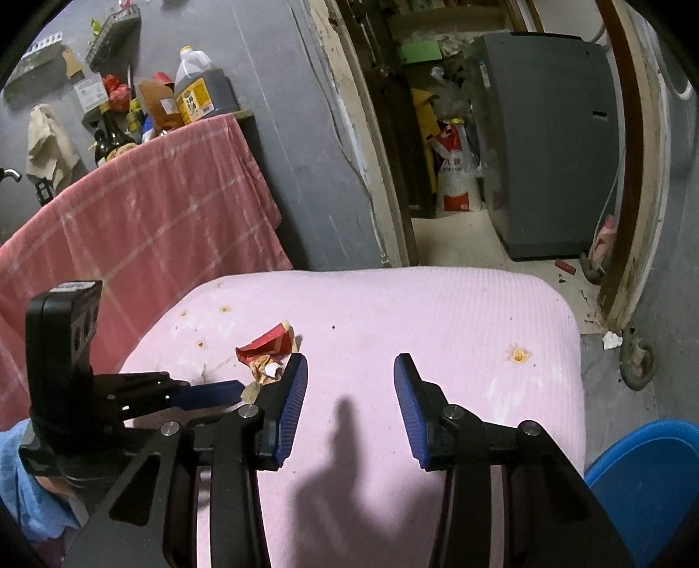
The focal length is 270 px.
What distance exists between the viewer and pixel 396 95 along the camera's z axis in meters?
1.01

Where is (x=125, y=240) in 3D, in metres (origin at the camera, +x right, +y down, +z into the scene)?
(-0.319, -0.073, 0.283)

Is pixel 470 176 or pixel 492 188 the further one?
pixel 470 176

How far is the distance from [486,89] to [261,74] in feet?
2.38

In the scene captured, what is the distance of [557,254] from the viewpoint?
2.681ft

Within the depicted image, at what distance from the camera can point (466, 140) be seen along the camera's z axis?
114.7 cm

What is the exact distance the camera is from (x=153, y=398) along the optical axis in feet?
0.48

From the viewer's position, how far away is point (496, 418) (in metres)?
0.11

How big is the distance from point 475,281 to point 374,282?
0.09m

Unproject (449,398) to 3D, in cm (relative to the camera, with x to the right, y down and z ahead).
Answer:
(5.7, 5.9, 13.3)

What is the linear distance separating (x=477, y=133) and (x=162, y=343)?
1.49m

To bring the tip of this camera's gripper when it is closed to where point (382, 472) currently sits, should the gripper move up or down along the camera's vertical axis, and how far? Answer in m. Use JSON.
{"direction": "down", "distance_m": 0.054}

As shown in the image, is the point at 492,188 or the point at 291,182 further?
the point at 492,188

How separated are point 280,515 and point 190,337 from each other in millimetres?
214

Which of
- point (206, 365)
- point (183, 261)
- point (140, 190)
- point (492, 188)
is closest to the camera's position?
point (206, 365)

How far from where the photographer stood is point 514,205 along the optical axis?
766 millimetres

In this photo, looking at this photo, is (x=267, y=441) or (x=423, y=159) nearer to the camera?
(x=267, y=441)

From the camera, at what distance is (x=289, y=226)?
687 millimetres

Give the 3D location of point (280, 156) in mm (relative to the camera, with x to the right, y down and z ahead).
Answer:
(-156, -316, 558)

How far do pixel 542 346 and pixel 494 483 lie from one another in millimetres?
89

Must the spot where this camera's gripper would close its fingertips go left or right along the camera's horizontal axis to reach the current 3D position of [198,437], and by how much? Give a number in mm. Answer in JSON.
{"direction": "left", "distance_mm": 45}

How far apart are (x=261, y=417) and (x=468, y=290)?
0.18 m

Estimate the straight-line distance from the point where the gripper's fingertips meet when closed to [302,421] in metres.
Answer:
0.06

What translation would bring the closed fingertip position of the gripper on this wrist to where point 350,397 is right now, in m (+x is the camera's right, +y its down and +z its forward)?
(0.001, 0.028, 0.027)

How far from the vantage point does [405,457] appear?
0.12 meters

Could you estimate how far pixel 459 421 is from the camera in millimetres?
65

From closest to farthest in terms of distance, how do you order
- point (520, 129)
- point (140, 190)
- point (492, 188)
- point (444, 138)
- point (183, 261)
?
1. point (140, 190)
2. point (183, 261)
3. point (520, 129)
4. point (492, 188)
5. point (444, 138)
